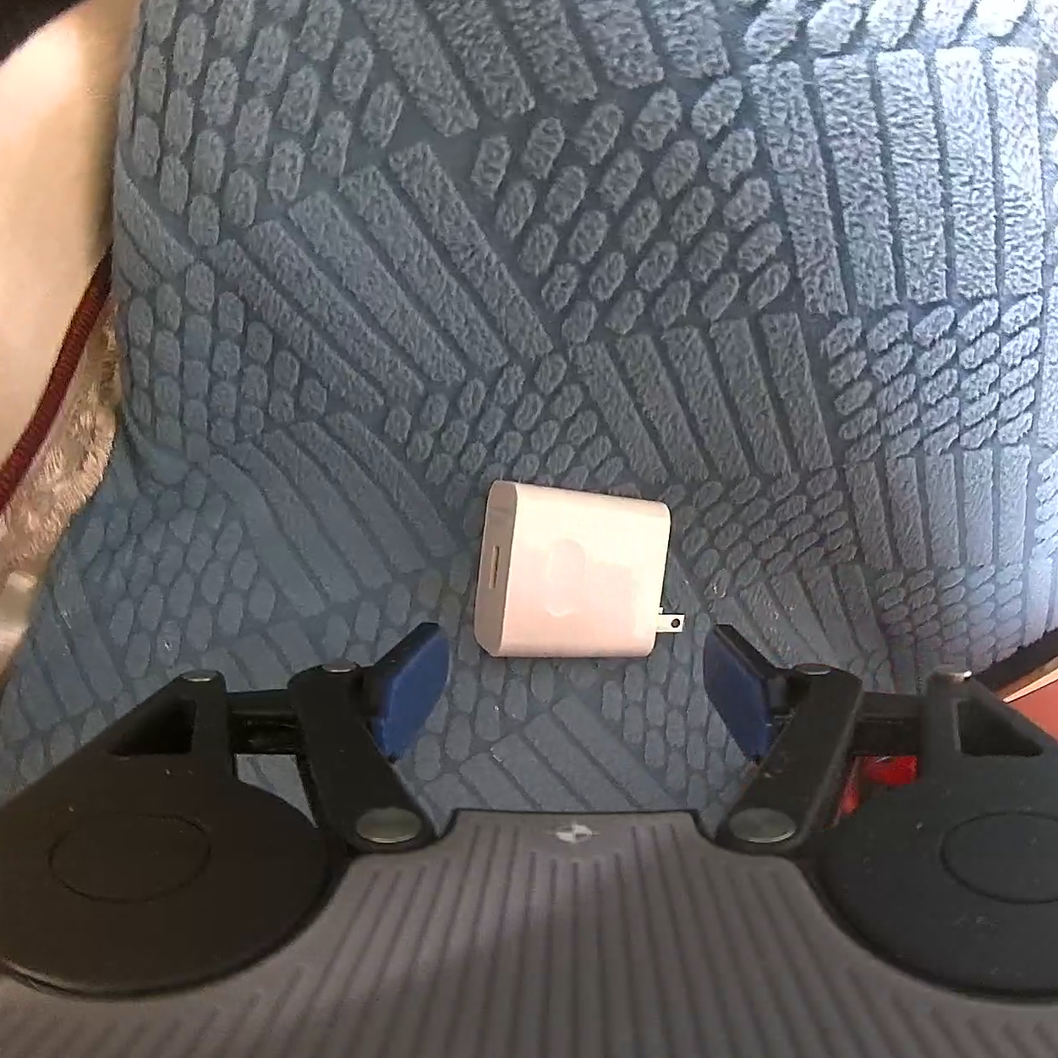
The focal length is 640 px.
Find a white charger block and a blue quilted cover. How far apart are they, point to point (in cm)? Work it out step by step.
White charger block: at (571, 567), depth ≈ 18.3 cm
Blue quilted cover: at (872, 265), depth ≈ 12.2 cm
Offset across the image ≈ 9.7 cm
Depth offset = 18.3 − 12.2 = 6.1 cm
Straight-line distance = √(offset across the image² + depth offset²) = √(9.7² + 6.1²) = 11.5 cm
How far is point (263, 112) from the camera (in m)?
0.093
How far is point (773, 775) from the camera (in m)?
0.069
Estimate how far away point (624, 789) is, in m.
0.189
